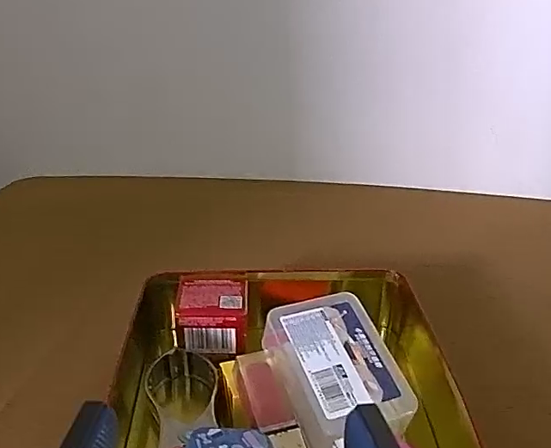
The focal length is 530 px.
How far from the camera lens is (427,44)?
58.2 cm

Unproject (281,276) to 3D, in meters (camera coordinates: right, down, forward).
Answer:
(0.004, 0.038, 0.381)

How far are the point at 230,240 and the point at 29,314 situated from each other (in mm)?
205

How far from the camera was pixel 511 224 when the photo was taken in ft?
1.76

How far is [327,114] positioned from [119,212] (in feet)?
0.90

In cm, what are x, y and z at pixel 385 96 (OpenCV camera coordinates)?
(13.3, -15.4, 62.1)

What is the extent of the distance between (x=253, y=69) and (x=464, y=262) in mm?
340

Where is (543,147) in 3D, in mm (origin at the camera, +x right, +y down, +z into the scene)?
(341, -101, 611)

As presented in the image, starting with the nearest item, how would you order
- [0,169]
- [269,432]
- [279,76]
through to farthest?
[269,432] < [279,76] < [0,169]

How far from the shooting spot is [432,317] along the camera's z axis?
1.301ft

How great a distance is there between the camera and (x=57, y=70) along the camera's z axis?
0.66 meters

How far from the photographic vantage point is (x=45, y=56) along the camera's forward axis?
65.7 centimetres

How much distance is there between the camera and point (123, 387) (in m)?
0.28

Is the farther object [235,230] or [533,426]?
[235,230]

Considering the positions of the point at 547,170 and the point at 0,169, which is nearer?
the point at 547,170

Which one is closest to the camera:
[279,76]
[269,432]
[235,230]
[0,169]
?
[269,432]

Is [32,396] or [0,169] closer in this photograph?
[32,396]

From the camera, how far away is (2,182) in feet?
2.51

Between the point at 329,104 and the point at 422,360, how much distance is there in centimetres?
39.2

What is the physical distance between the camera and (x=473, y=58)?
0.58m

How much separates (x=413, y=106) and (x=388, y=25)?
10.3cm

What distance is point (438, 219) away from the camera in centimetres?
54.9

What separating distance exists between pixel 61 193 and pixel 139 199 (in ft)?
0.39
